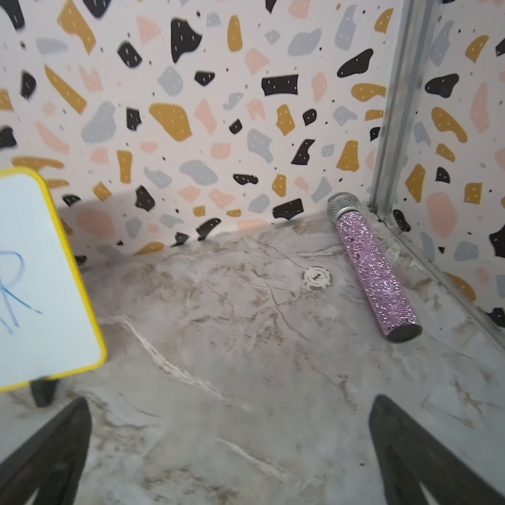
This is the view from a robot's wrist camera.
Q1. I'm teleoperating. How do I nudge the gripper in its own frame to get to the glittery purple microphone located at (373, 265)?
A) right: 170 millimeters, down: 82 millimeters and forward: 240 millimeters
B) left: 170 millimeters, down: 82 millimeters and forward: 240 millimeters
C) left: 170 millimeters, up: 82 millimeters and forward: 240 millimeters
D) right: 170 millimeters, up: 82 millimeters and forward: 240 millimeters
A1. A

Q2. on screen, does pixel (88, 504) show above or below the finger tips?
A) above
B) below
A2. B

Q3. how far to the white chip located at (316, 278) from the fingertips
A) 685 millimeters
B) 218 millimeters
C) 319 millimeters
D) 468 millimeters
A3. C

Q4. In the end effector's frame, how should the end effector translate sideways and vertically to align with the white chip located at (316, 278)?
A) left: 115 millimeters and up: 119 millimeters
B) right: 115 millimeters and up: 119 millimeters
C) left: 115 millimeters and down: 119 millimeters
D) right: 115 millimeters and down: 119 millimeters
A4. D

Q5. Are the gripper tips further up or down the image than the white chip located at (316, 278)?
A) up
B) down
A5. B

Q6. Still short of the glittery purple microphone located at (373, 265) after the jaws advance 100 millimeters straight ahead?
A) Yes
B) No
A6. A

